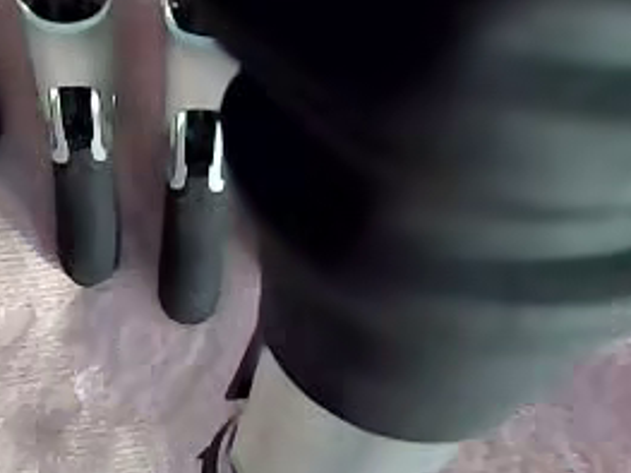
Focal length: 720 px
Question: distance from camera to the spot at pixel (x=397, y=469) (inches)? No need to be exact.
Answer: About 3 inches from the camera.

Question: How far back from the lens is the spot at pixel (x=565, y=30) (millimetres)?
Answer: Estimated at 56 millimetres.

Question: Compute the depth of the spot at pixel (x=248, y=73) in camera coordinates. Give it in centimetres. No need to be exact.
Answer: It's about 7 centimetres away.

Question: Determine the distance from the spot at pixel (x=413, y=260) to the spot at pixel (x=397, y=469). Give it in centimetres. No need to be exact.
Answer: Roughly 3 centimetres.

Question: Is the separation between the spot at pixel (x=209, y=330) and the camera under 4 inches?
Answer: No

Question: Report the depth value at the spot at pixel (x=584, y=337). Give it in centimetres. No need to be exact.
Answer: It's 7 centimetres away.

